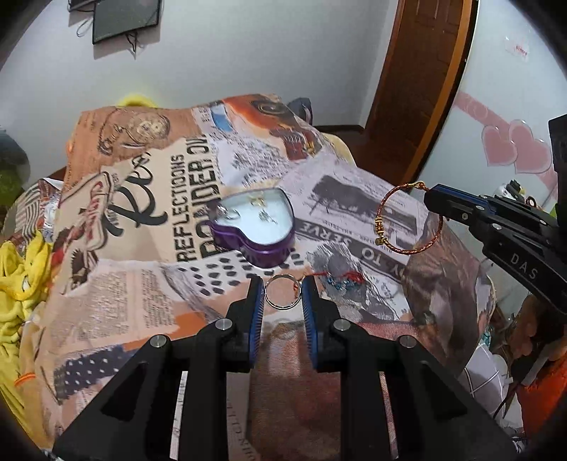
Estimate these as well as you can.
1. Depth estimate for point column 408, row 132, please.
1563 mm.
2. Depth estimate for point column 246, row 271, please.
223 mm.
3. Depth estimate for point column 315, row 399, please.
129 mm.
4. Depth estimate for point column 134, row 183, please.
274 mm.
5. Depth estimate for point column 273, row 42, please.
1070 mm.
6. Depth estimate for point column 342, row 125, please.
1984 mm.
